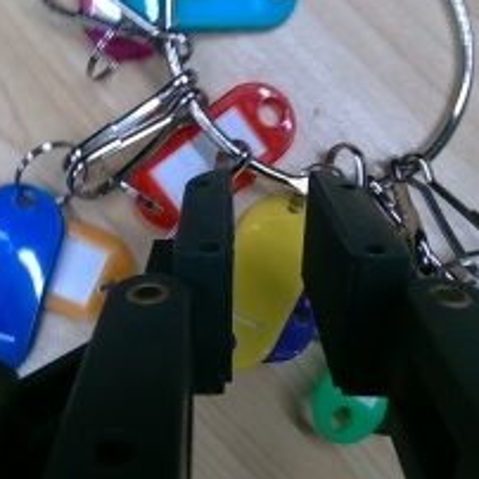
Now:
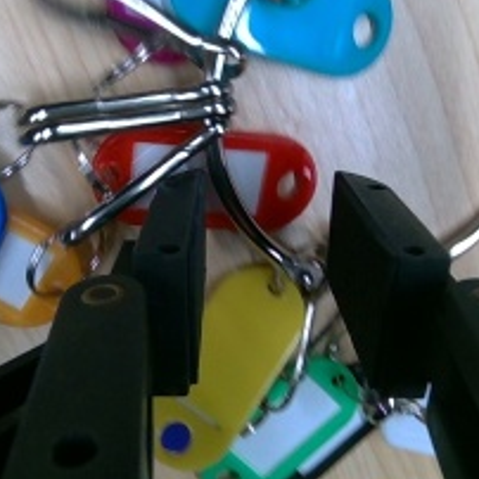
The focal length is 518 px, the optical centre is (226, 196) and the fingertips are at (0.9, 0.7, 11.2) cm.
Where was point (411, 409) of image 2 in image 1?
[476, 273]
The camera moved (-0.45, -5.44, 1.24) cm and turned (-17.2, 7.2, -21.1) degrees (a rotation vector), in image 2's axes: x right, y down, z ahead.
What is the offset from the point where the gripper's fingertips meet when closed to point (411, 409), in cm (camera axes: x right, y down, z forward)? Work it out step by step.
In image 1: (476, 273)
Lens distortion: small
With the camera's turn undone = (476, 273) rotated by (17.2, -7.2, 21.1) degrees = (383, 188)
Shift in y = 188 - 409 = -221 px
Pixels from centre = 188 - 196 = -8 px
Depth = (focal length * move down - pixels from centre * move ahead) / shift = (518 * (-5.44) - (-8) * 1.24) / (-221) = (-2817.92 - (-9.92)) / (-221) = -2808 / (-221) = 12.7 cm
Right of the camera = (x - centre x) * depth / focal length = (411 - 226) * 12.7 / 518 = 4.5 cm
Down from the camera = (y - centre y) * depth / focal length = (409 - 196) * 12.7 / 518 = 5.2 cm
From the fingertips = (right, down, depth) - fingertips = (4.5, 5.2, 12.7) - (0.9, 0.7, 11.2) = (3.6, 4.5, 1.5) cm
If I closed now, would that point be between the fingertips? no
